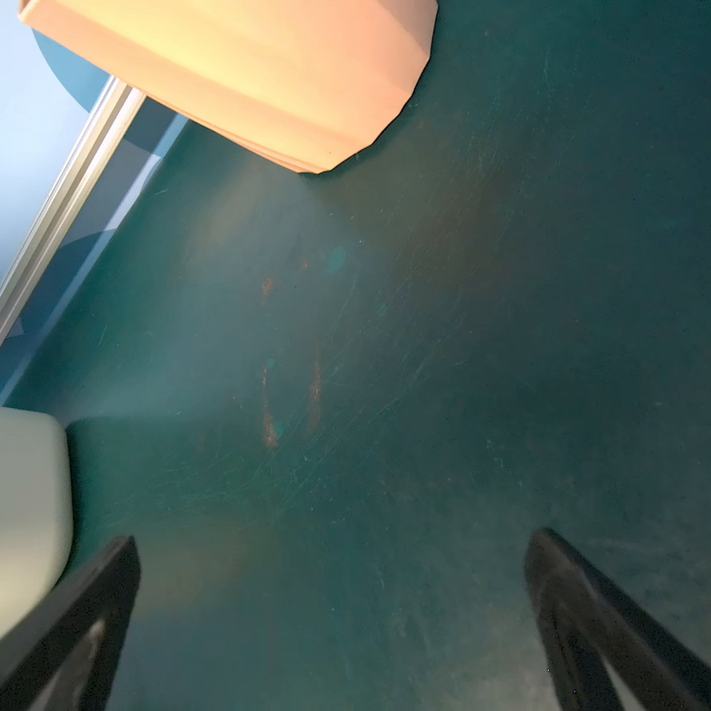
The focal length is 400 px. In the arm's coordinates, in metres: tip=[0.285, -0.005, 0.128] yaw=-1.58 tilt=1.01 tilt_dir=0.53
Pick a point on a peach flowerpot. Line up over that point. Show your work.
Peach flowerpot: at (241, 73)
Where the gripper would land: (482, 519)
Error right in the image ≈ -0.059 m
Error up in the image ≈ 0.201 m
Image right, in the arm's axes = (cos(yaw), sin(yaw)) = (cos(-1.58), sin(-1.58)) = (-0.009, -1.000)
Image up, in the arm's axes = (-sin(yaw), cos(yaw)) = (1.000, -0.009)
Move = error right × image right + error up × image up = -0.059 × (-0.009, -1.000) + 0.201 × (1.000, -0.009) = (0.202, 0.057) m
Goal = tip + move = (0.285, -0.005) + (0.202, 0.057) = (0.487, 0.052) m
Length of the move = √(0.202² + 0.057²) = 0.210 m
Already lined up (within 0.02 m)? 0.210 ≥ 0.02, so no
